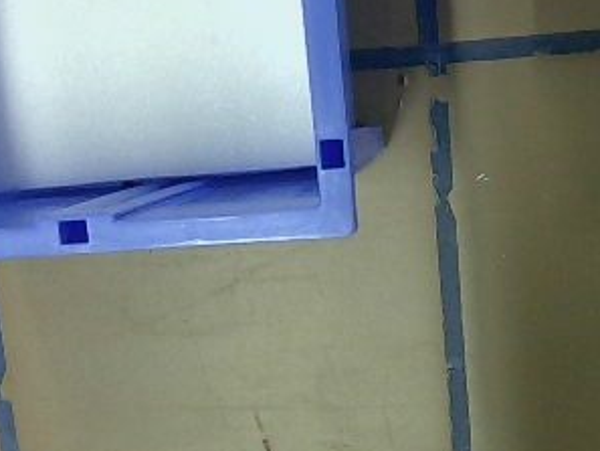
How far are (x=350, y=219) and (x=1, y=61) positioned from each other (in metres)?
0.21

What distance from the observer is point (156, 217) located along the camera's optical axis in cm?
35.3

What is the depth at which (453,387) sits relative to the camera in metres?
0.48

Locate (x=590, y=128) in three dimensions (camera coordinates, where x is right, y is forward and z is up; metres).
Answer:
(0.142, 0.449, 0.048)

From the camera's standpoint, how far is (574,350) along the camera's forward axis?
1.527 ft

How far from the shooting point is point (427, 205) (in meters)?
0.47

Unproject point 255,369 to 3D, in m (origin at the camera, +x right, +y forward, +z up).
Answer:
(-0.023, 0.497, -0.076)

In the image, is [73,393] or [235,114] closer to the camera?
[235,114]

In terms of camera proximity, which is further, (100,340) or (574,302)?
(100,340)

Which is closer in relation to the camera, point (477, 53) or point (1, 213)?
point (1, 213)

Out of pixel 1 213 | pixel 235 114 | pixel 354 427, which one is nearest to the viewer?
pixel 1 213

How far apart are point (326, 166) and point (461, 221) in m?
0.15

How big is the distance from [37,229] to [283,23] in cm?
15.3

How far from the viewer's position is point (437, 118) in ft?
1.51

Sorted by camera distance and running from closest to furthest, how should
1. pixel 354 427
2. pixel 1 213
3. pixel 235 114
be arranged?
pixel 1 213, pixel 235 114, pixel 354 427

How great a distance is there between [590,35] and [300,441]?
257mm

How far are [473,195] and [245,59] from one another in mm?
129

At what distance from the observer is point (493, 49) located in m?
0.45

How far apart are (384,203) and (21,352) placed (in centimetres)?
21.2

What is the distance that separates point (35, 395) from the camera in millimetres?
521

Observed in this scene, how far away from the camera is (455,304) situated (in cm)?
47.3

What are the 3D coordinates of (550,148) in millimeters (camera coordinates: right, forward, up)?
(124, 454, 38)

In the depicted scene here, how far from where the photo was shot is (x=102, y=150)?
0.46 m
